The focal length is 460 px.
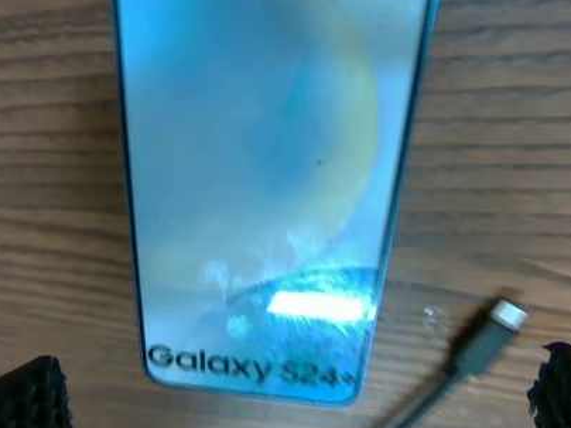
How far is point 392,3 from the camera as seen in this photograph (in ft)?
0.33

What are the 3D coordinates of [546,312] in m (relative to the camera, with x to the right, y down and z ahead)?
(0.083, 0.031, 0.144)

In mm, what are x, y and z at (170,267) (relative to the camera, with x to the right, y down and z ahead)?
(-34, 16, 137)

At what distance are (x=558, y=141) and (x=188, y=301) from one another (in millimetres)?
115

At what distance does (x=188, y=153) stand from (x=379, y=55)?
0.05 m

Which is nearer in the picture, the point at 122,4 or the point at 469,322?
the point at 122,4

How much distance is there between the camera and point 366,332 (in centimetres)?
14.0

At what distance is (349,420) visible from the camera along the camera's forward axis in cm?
17.0

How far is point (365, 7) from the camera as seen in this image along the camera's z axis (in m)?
0.10

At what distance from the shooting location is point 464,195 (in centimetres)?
13.0

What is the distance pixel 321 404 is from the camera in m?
0.17

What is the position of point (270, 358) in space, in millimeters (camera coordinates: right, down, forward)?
(-5, 47, 148)

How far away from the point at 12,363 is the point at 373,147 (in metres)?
0.16

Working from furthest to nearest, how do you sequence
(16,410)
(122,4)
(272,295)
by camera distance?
(272,295) → (122,4) → (16,410)

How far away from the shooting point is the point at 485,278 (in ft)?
0.46

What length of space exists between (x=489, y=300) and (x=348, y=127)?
0.246ft

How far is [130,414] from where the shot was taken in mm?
178

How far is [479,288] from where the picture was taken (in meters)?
0.14

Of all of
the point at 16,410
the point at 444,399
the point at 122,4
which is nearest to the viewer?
the point at 16,410

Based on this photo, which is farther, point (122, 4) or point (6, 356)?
point (6, 356)

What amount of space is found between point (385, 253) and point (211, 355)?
67 millimetres

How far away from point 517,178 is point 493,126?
0.67 inches

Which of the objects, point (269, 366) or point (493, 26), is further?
point (269, 366)
